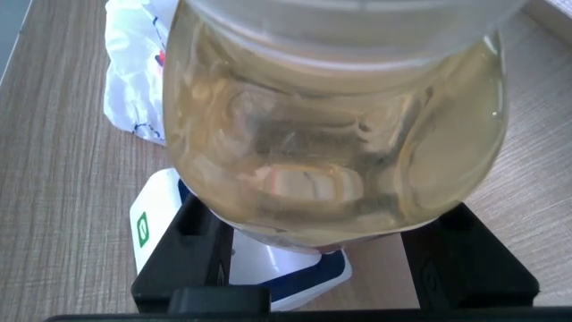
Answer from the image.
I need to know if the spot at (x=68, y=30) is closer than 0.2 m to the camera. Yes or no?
No
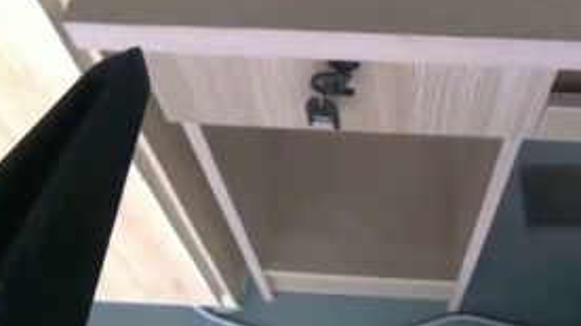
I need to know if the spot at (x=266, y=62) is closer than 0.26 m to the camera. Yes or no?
No
